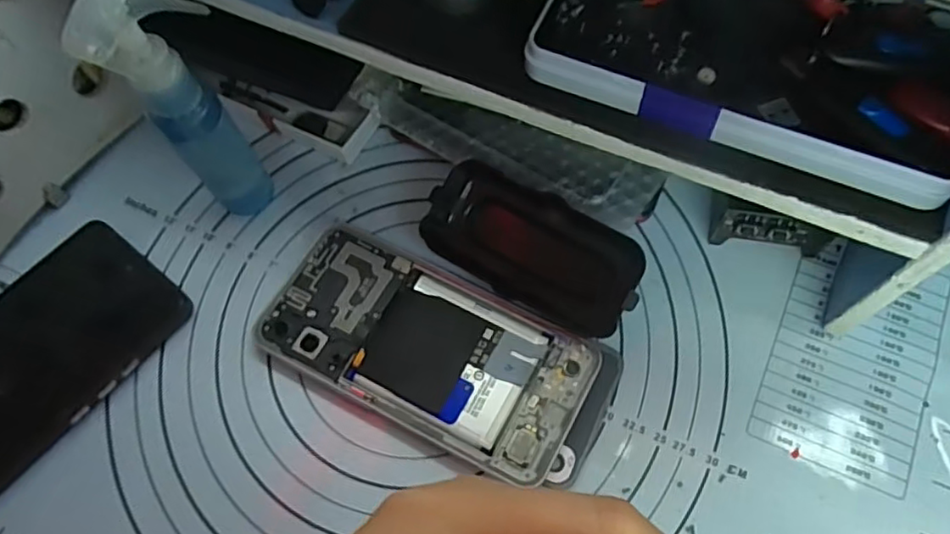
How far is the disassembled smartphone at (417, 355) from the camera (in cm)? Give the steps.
Edge pixels: (282, 288), (597, 435)
Physical span across the view ≈ 17.0 cm
Span in pixels = sqrt((597 - 282)^2 + (435 - 288)^2) = 348 px
Focal length ≈ 630 px
Depth = focal length * physical span / span in pixels = 630 * 17.0 / 348 = 30.8 cm
